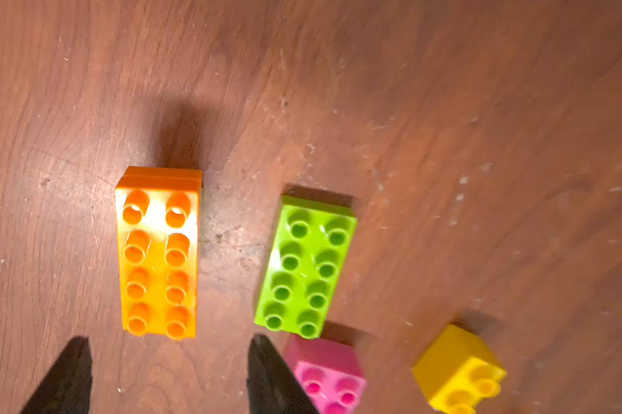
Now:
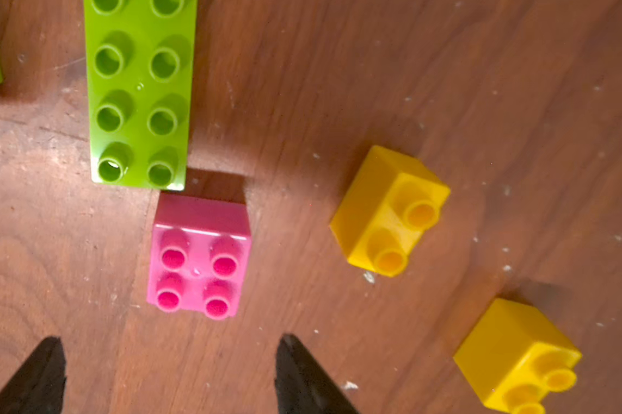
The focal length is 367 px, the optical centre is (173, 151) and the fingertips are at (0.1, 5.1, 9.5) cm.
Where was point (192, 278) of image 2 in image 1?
[319, 399]
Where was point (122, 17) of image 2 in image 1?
[306, 241]
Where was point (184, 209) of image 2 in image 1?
[316, 350]
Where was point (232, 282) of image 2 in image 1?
[347, 406]
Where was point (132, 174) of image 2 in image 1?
[287, 325]
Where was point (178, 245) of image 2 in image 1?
[316, 379]
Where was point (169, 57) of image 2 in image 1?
[331, 267]
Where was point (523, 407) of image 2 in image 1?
out of view
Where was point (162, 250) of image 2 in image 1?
[306, 381]
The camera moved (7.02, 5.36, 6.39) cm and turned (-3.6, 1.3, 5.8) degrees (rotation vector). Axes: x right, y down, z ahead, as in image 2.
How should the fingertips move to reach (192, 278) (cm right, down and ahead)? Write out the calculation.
Match in image 1: (319, 399)
Lens distortion: small
Without the rotation = (319, 399) rotated by (3.6, -1.3, -5.8) degrees = (326, 350)
Disparity in x = 326 - 192 = 134 px
Pixels from centre = 326 - 173 = 153 px
Depth = (focal length * move right - pixels from centre * move ahead) / disparity = (367 * 7.02 - 153 * 6.39) / 134 = (2576.34 - 977.67) / 134 = 1598.67 / 134 = 11.9 cm
Right of the camera: about 0.6 cm
Down from the camera: about 3.8 cm
From the fingertips = (right, down, depth) - fingertips = (0.6, 3.8, 11.9) - (0.1, 5.1, 9.5) = (0.5, -1.3, 2.4) cm
Between the fingers? no
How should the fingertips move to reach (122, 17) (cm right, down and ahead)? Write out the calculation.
Match in image 1: (306, 241)
Lens distortion: small, but non-square pixels can throw off triangulation
Estimated depth: about 10.1 cm
Right of the camera: about -1.4 cm
Down from the camera: about -3.4 cm
From the fingertips = (right, down, depth) - fingertips = (-1.4, -3.4, 10.1) - (0.1, 5.1, 9.5) = (-1.5, -8.5, 0.6) cm
Between the fingers? no
